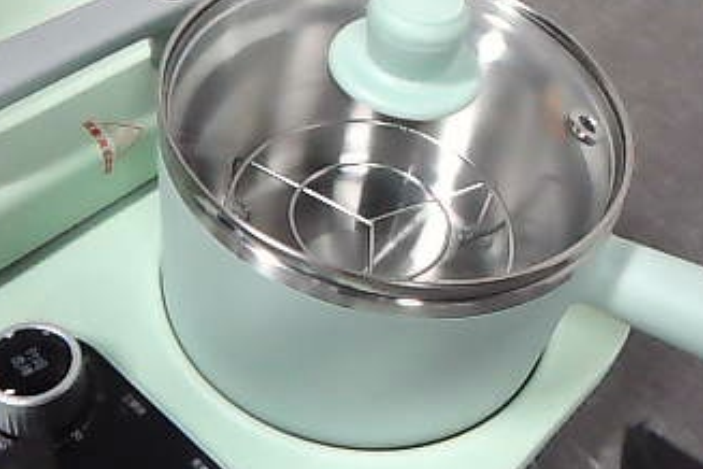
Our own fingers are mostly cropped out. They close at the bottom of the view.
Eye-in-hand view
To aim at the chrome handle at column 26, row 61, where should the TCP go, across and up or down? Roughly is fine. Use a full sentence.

For a straight-on approach to the chrome handle at column 26, row 61, shift the end effector 4 in left and 0 in up.

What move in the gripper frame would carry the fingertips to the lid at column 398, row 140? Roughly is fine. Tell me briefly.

Shift 1 in right, 1 in down and 10 in forward.

